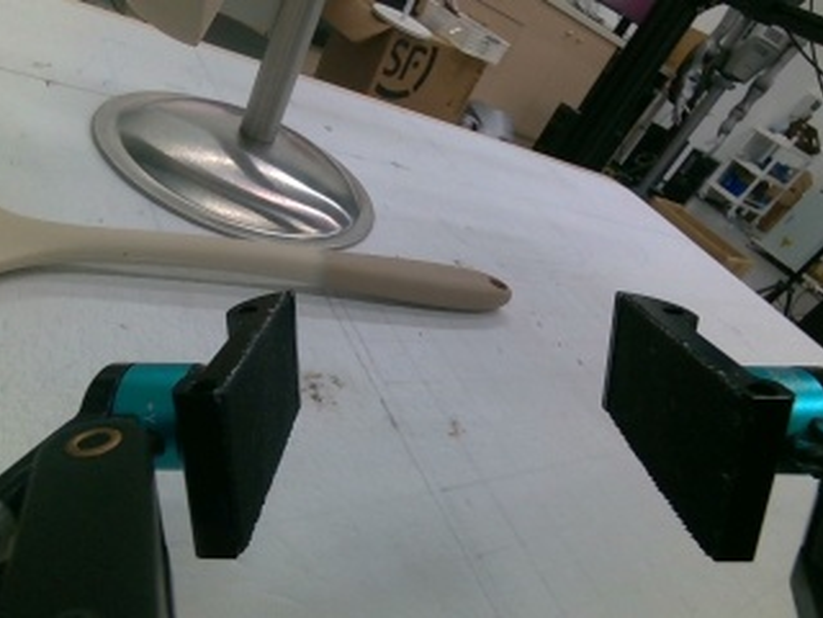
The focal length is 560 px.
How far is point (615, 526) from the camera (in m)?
0.215
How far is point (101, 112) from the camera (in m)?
0.271
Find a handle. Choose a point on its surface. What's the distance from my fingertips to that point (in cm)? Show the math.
Where the fingertips would meet: at (449, 345), depth: about 11.4 cm
Handle: at (379, 276), depth: about 24.9 cm
Forward = object depth - fingertip depth = 24.9 - 11.4 = 13.5 cm
Right of the fingertips: about -2.0 cm
Down from the fingertips: about -2.1 cm
Straight-line distance = sqrt(forward^2 + right^2 + down^2) = sqrt(13.5^2 + (-2.0)^2 + (-2.1)^2) = 13.8 cm
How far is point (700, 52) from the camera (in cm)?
315.0
